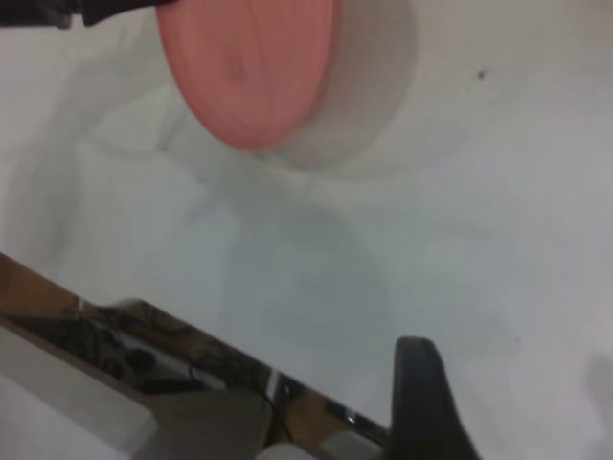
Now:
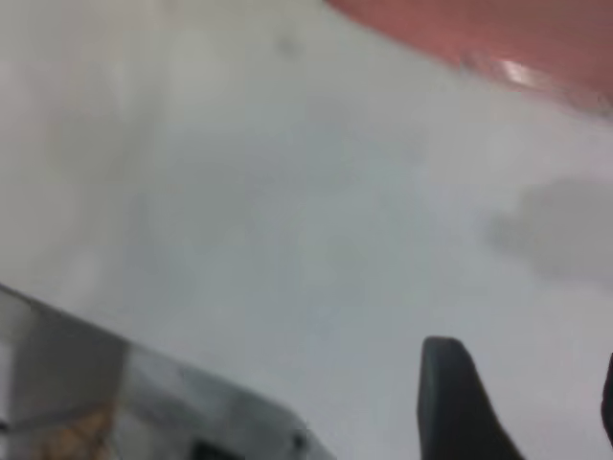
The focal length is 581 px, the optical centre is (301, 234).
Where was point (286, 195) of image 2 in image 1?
[470, 215]
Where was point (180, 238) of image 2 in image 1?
[352, 261]
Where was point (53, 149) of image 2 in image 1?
[242, 185]
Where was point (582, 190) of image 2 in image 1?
out of view
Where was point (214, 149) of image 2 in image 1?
[397, 176]
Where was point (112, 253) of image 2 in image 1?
[280, 278]
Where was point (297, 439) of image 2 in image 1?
out of view
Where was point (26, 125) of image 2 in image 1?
[222, 165]
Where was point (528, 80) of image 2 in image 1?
out of view
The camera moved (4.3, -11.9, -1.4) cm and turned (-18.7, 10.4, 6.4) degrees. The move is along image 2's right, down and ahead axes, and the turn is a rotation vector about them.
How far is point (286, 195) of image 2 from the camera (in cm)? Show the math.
In image 1: (470, 215)
Lens distortion: small
Corrected for the turn = (470, 215) rotated by (18.7, -10.4, -6.4) degrees = (353, 6)
Shift in y = 6 - 195 = -189 px
Pixels from centre = 6 - 234 = -228 px
Depth = (focal length · move down - pixels from centre · move ahead) / shift = (581 · (-11.9) - (-228) · (-1.4)) / (-189) = (-6913.9 - 319.2) / (-189) = -7233.1 / (-189) = 38.3 cm
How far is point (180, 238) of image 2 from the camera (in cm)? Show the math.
In image 1: (352, 261)
Lens distortion: small
Corrected for the turn = (352, 261) rotated by (18.7, -10.4, -6.4) degrees = (237, 67)
Shift in y = 67 - 238 = -171 px
Pixels from centre = 67 - 234 = -167 px
Depth = (focal length · move down - pixels from centre · move ahead) / shift = (581 · (-11.9) - (-167) · (-1.4)) / (-171) = (-6913.9 - 233.8) / (-171) = -7147.7 / (-171) = 41.8 cm
